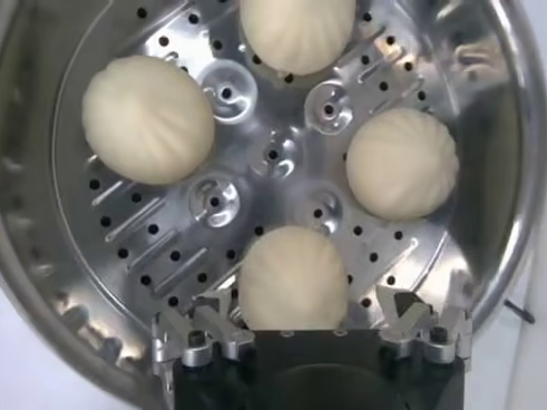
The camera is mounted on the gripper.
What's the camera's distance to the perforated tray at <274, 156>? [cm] 25.5
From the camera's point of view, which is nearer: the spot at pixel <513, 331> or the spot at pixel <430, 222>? spot at pixel <430, 222>
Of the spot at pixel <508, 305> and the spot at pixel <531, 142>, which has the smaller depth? spot at pixel <531, 142>
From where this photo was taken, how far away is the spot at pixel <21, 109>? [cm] 21.0
